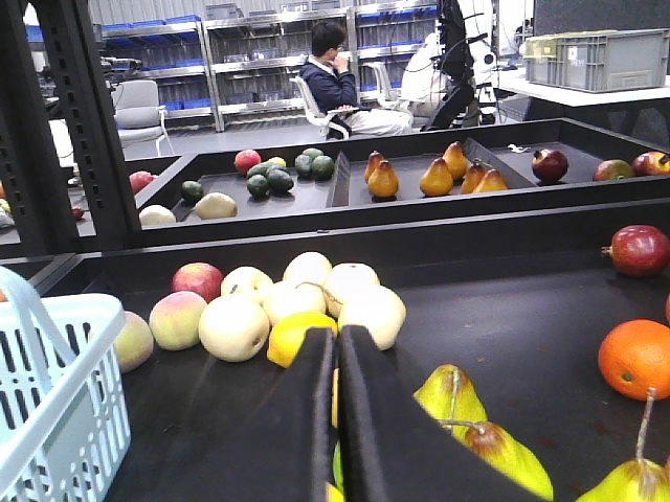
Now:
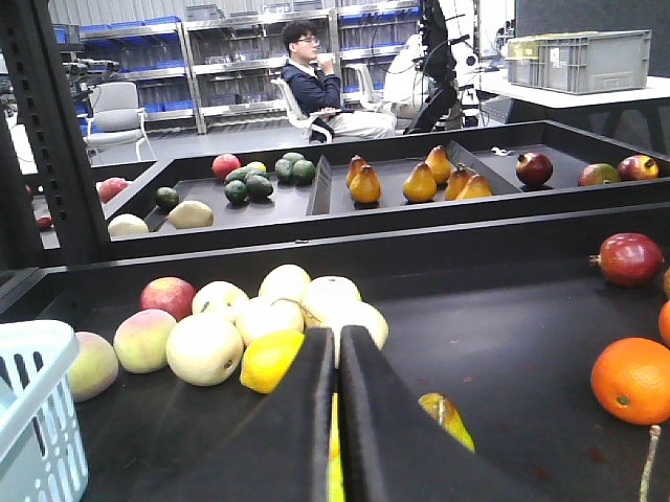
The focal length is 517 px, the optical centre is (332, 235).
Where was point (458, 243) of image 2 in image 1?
[473, 234]
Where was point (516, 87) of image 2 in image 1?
[534, 85]
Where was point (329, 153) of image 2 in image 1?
[347, 149]
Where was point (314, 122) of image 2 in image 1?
[332, 120]
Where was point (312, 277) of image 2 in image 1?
[333, 264]
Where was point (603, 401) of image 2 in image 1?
[609, 378]
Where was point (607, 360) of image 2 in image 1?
[614, 340]
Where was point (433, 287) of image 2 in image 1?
[449, 275]
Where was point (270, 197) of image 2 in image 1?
[291, 191]
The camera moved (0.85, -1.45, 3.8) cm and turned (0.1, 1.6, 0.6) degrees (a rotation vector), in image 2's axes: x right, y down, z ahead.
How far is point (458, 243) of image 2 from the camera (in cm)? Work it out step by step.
Same point in image 1: (473, 234)
Lens distortion: small
With the camera's turn undone = (473, 234) rotated by (-0.1, -1.6, -0.6) degrees = (458, 234)
Parallax in y = 234 - 243 = -9 px, too small to triangulate
Depth by eye ≈ 82.5 cm
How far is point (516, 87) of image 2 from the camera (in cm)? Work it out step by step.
Same point in image 1: (534, 85)
Lens distortion: small
With the camera's turn undone = (534, 85) rotated by (-0.1, -1.6, -0.6) degrees = (516, 86)
Parallax in y = 86 - 87 = -1 px, too small to triangulate
Depth by eye ≈ 256.5 cm
